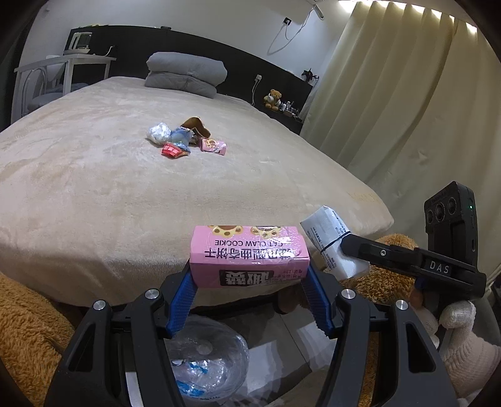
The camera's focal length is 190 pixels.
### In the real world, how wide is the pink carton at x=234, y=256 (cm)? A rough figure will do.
The pink carton at x=234, y=256: about 3 cm.

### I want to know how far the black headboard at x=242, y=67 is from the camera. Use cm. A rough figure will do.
Estimated at 171 cm.

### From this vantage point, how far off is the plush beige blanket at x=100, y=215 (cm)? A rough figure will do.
Approximately 19 cm.

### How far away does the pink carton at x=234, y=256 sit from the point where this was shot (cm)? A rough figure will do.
The depth is 10 cm.

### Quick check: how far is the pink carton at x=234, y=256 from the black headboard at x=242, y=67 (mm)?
Looks like 2267 mm.

